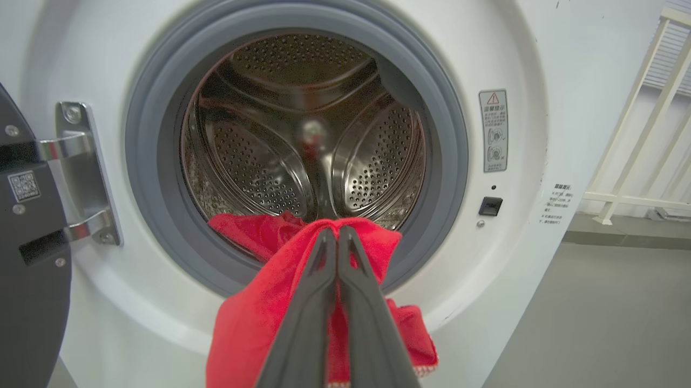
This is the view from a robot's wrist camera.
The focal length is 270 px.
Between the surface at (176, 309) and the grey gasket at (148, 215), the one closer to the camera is the grey gasket at (148, 215).
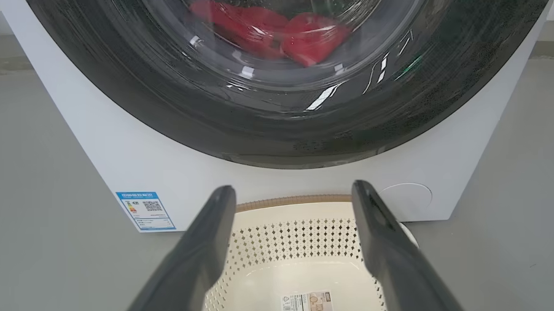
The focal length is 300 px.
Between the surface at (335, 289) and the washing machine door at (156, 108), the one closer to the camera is the washing machine door at (156, 108).
